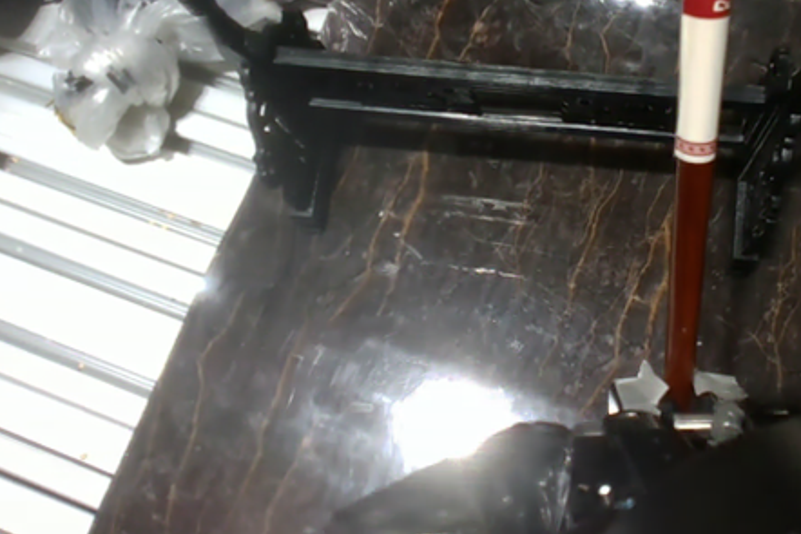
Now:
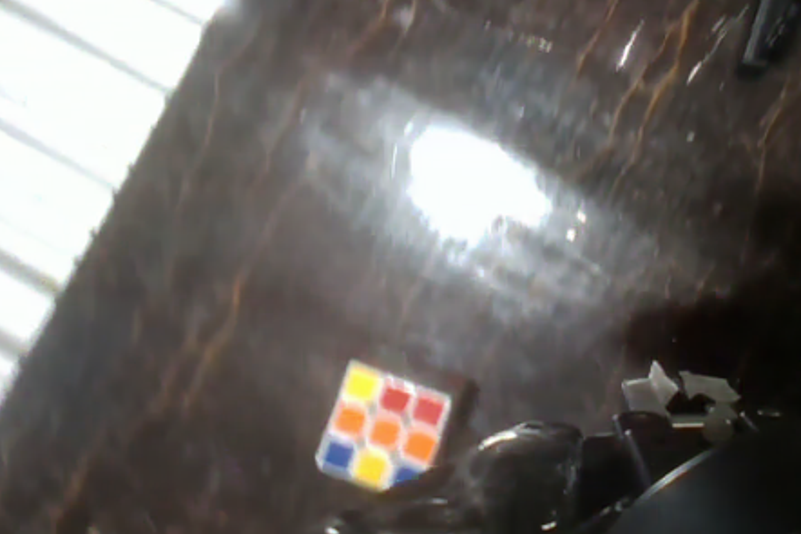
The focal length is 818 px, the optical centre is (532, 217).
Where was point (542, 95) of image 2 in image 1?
[539, 324]
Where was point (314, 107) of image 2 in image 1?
[304, 381]
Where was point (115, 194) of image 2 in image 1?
[93, 511]
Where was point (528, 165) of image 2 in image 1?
[537, 400]
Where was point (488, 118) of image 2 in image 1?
[487, 359]
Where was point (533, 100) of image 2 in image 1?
[531, 331]
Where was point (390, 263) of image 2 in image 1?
out of view
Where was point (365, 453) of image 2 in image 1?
out of view
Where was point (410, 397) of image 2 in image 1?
out of view
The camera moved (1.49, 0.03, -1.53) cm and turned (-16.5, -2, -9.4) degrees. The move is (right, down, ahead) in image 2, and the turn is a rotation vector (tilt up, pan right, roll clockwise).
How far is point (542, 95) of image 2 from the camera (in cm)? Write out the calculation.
Match in image 1: (539, 324)
Lens distortion: small
With the camera's turn undone = (539, 324) rotated by (16.5, 2, 9.4) degrees = (570, 90)
Parallax in x = 570 - 542 = 28 px
Pixels from centre = 570 - 532 = 38 px
Depth = (focal length · move right - pixels from centre · move ahead) / parallax = (818 · 1.49 - 38 · (-1.53)) / 28 = (1218.82 - (-58.14)) / 28 = 1276.96 / 28 = 45.6 cm
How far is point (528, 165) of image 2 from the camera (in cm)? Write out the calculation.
Match in image 1: (537, 400)
Lens distortion: small
With the camera's turn undone = (537, 400) rotated by (16.5, 2, 9.4) degrees = (555, 163)
Parallax in x = 555 - 528 = 27 px
Pixels from centre = 555 - 532 = 23 px
Depth = (focal length · move right - pixels from centre · move ahead) / parallax = (818 · 1.49 - 23 · (-1.53)) / 27 = (1218.82 - (-35.19)) / 27 = 1254.01 / 27 = 46.4 cm
